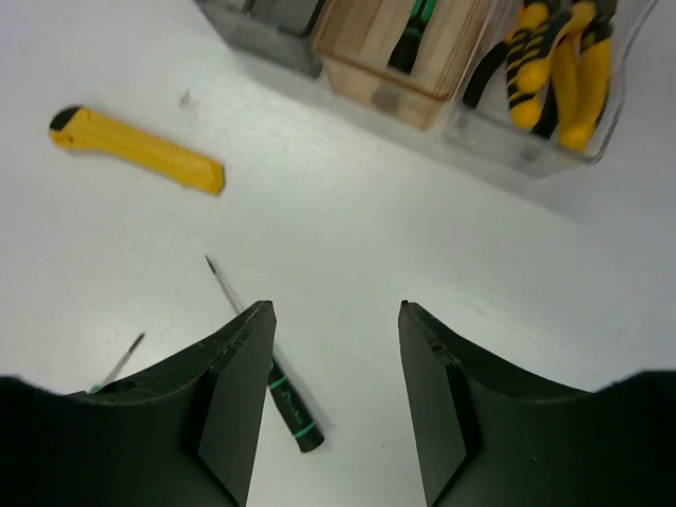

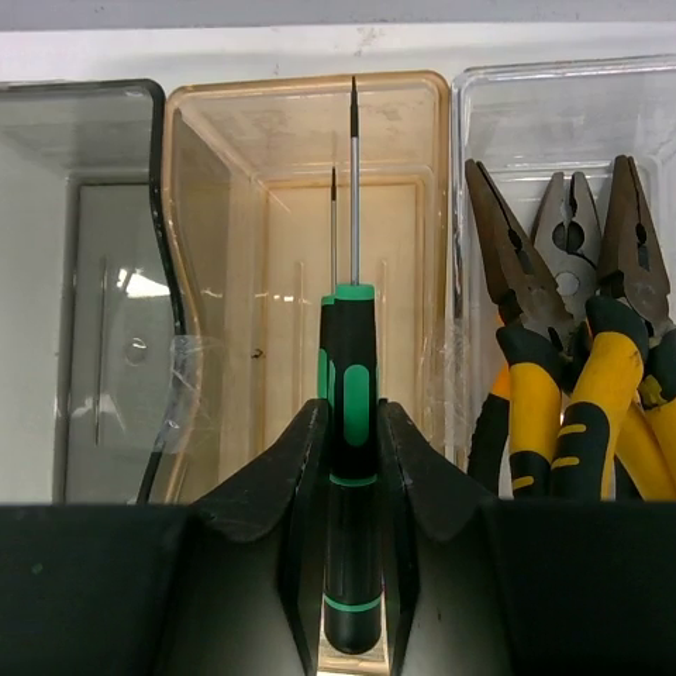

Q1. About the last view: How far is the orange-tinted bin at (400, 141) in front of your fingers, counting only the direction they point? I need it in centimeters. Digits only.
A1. 8.8

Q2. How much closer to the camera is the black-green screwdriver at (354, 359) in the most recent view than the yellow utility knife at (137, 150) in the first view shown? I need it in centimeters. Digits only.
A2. 15.2

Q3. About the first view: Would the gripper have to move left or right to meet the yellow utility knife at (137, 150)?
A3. left

